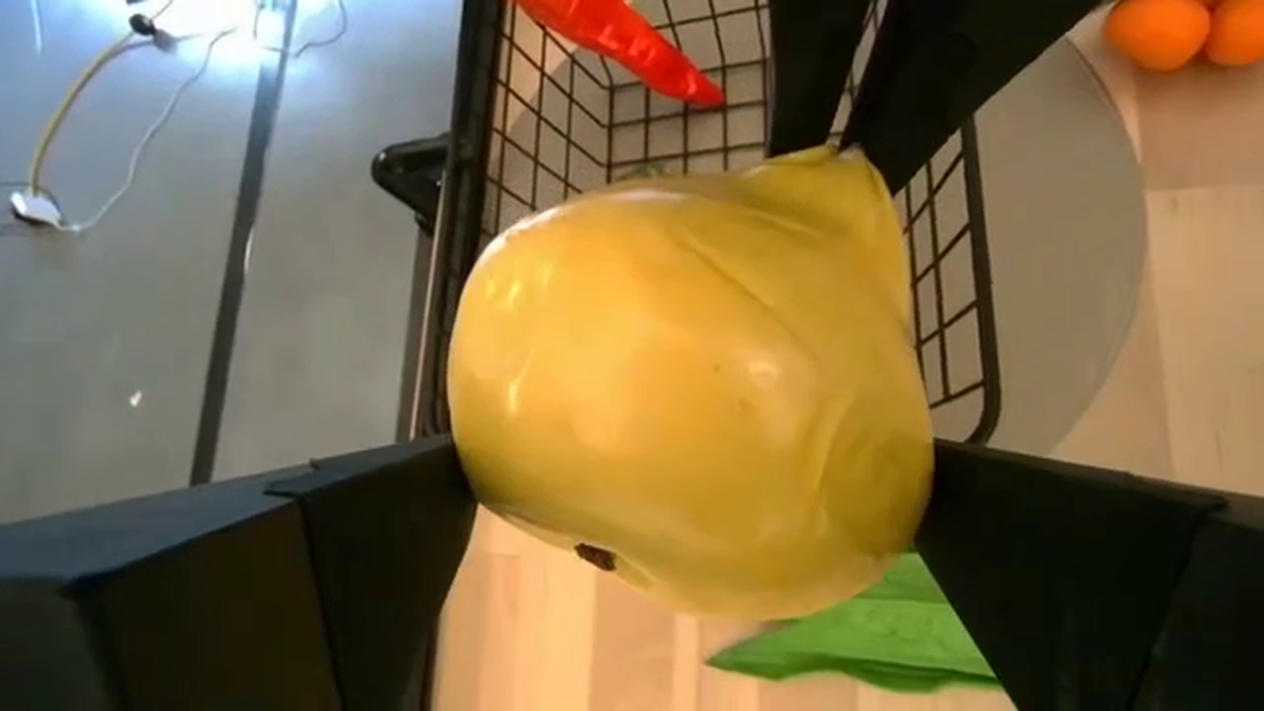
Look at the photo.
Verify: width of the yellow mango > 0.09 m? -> no
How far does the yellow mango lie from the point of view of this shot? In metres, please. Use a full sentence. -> From the lens, the yellow mango is about 0.082 m away.
